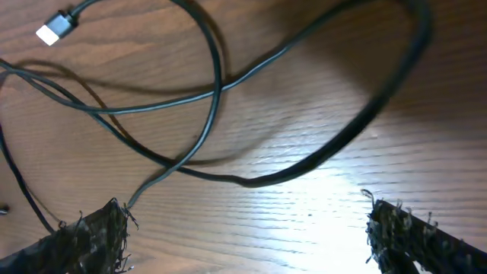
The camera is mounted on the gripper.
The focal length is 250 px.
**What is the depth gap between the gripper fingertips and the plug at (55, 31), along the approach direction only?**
Looks like 142 millimetres.

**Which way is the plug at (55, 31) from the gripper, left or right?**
Left, judging by the image.

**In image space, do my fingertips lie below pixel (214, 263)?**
No.

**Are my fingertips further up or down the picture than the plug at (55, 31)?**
In the picture, the fingertips appear further down.

